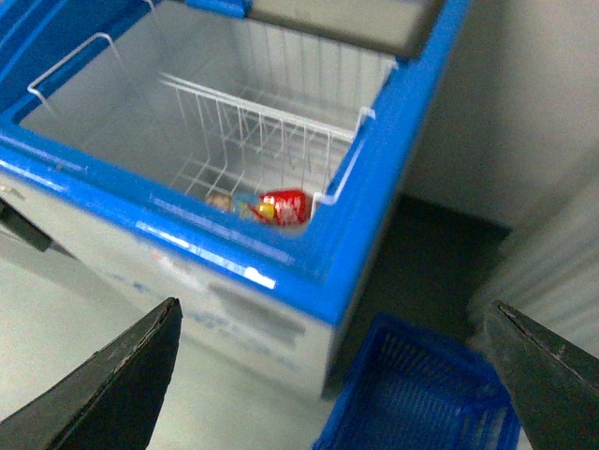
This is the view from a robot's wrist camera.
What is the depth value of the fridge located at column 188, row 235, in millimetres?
Estimated at 315 mm.
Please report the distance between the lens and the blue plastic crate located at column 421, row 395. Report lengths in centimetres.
About 89.6 cm from the camera.
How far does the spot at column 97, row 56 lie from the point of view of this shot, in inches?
18.8 in.
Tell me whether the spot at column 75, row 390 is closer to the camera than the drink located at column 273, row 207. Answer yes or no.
yes
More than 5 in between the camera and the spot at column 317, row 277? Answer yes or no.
yes
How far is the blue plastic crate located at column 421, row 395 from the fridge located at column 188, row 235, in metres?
Estimated: 0.803 m.
